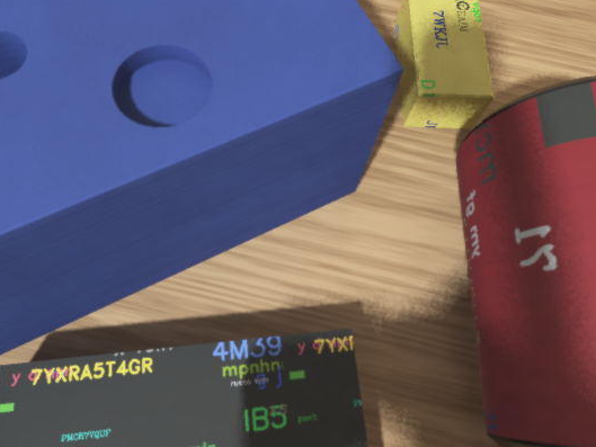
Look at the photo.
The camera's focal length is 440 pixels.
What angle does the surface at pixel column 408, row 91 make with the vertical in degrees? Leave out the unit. 0
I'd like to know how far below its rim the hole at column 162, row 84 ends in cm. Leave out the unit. 0.6
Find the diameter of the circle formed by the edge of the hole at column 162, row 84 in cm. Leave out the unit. 2.6
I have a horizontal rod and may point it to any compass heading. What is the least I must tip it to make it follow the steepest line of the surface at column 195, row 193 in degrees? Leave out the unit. 90
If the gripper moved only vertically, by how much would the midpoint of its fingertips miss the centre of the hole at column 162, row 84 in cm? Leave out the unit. 9.9
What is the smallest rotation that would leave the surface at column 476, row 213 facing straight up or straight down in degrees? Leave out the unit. 87
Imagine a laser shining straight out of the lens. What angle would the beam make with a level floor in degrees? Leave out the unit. 69
